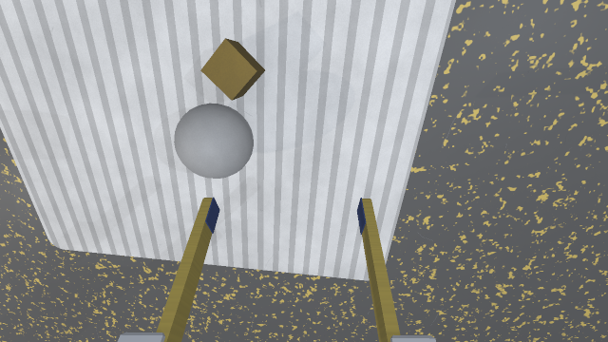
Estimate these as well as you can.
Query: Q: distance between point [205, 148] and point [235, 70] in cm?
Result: 5.7 cm
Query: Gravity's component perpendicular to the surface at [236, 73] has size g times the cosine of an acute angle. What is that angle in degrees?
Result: 0°
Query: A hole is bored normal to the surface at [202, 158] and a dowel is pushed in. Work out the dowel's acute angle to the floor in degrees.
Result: 82°
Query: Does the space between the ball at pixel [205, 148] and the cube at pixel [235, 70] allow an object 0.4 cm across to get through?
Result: yes
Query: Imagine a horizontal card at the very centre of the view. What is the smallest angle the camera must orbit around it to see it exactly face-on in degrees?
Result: 24°
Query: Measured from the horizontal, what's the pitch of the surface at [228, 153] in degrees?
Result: 39°
